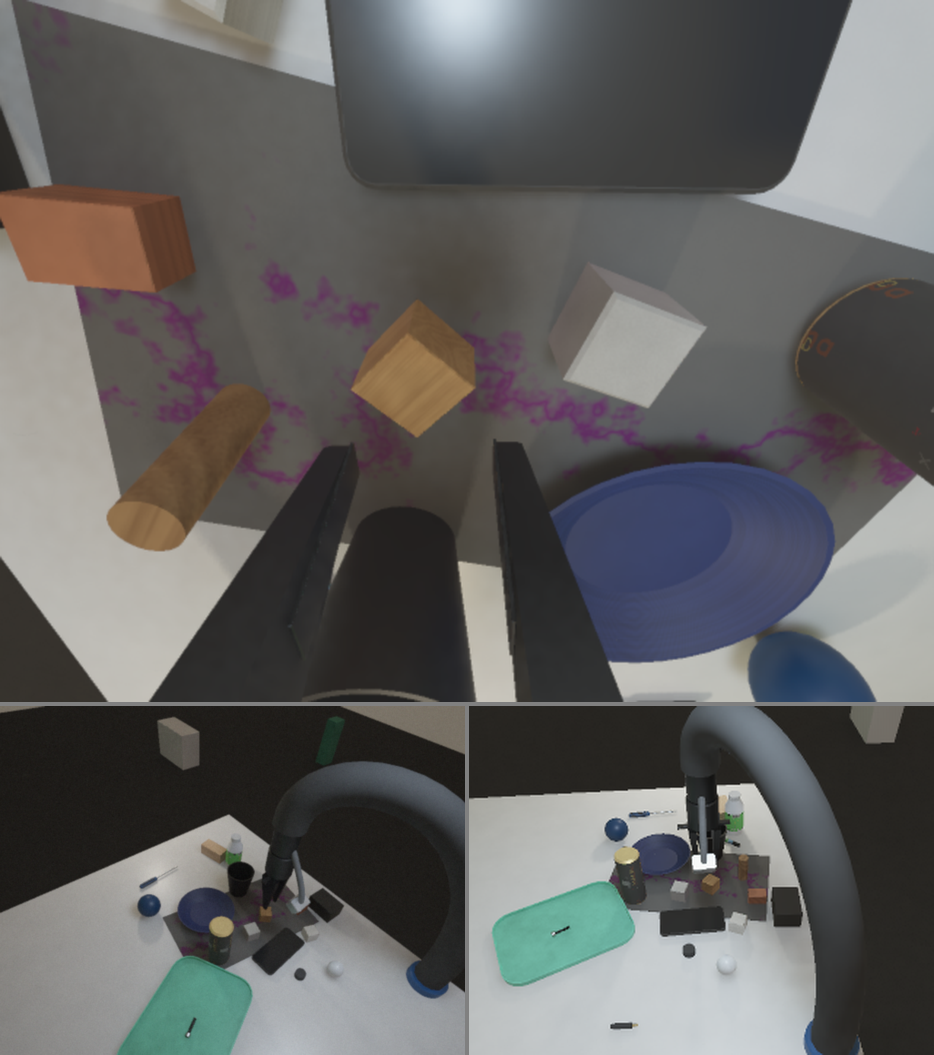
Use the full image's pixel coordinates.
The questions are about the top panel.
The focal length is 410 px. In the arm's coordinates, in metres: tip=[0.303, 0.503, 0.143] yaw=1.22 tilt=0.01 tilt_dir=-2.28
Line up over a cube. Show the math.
Cube: pixel (417, 370)
Spot straight below the gripper: (437, 360)
Offset right in the picture ≈ -0.007 m
Offset up in the picture ≈ -0.002 m
Picture right, in the arm's axes = (cos(yaw), sin(yaw)) = (cos(1.22), sin(1.22)) = (0.344, 0.939)
Picture up, in the arm's axes = (-sin(yaw), cos(yaw)) = (-0.939, 0.344)
Move = offset right * picture right + offset up * picture up = -0.007 * (0.344, 0.939) + (-0.002) * (-0.939, 0.344) = (-0.001, -0.007) m
Goal = tip + move = (0.303, 0.503) + (-0.001, -0.007) = (0.302, 0.496) m
Length of the move = sqrt((-0.001)^2 + (-0.007)^2) = 0.007 m
Lined up before moving (within 0.02 m)? 0.007 < 0.02, so yes
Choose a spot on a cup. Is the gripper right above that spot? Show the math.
Cup: pixel (393, 615)
Spot straight below the gripper: (437, 360)
Offset right in the picture ≈ -0.020 m
Offset up in the picture ≈ -0.095 m
Picture right, in the arm's axes = (cos(yaw), sin(yaw)) = (cos(1.22), sin(1.22)) = (0.344, 0.939)
Picture up, in the arm's axes = (-sin(yaw), cos(yaw)) = (-0.939, 0.344)
Move = offset right * picture right + offset up * picture up = -0.020 * (0.344, 0.939) + (-0.095) * (-0.939, 0.344) = (0.082, -0.051) m
Goal = tip + move = (0.303, 0.503) + (0.082, -0.051) = (0.385, 0.452) m
Length of the move = sqrt(0.082^2 + (-0.051)^2) = 0.097 m
Lined up (within 0.02 m)? 0.097 >= 0.02, so no
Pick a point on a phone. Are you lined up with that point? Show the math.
Phone: pixel (579, 91)
Spot straight below the gripper: (437, 360)
Offset right in the picture ≈ 0.044 m
Offset up in the picture ≈ 0.076 m
Picture right, in the arm's axes = (cos(yaw), sin(yaw)) = (cos(1.22), sin(1.22)) = (0.344, 0.939)
Picture up, in the arm's axes = (-sin(yaw), cos(yaw)) = (-0.939, 0.344)
Move = offset right * picture right + offset up * picture up = 0.044 * (0.344, 0.939) + 0.076 * (-0.939, 0.344) = (-0.056, 0.067) m
Goal = tip + move = (0.303, 0.503) + (-0.056, 0.067) = (0.247, 0.570) m
Length of the move = sqrt((-0.056)^2 + 0.067^2) = 0.087 m
Lined up (within 0.02 m)? 0.087 >= 0.02, so no
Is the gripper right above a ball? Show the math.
Ball: pixel (802, 671)
Spot straight below the gripper: (437, 360)
Offset right in the picture ≈ 0.196 m
Offset up in the picture ≈ -0.208 m
Picture right, in the arm's axes = (cos(yaw), sin(yaw)) = (cos(1.22), sin(1.22)) = (0.344, 0.939)
Picture up, in the arm's axes = (-sin(yaw), cos(yaw)) = (-0.939, 0.344)
Move = offset right * picture right + offset up * picture up = 0.196 * (0.344, 0.939) + (-0.208) * (-0.939, 0.344) = (0.263, 0.112) m
Goal = tip + move = (0.303, 0.503) + (0.263, 0.112) = (0.566, 0.615) m
Length of the move = sqrt(0.263^2 + 0.112^2) = 0.286 m
Lined up (within 0.02 m)? 0.286 >= 0.02, so no
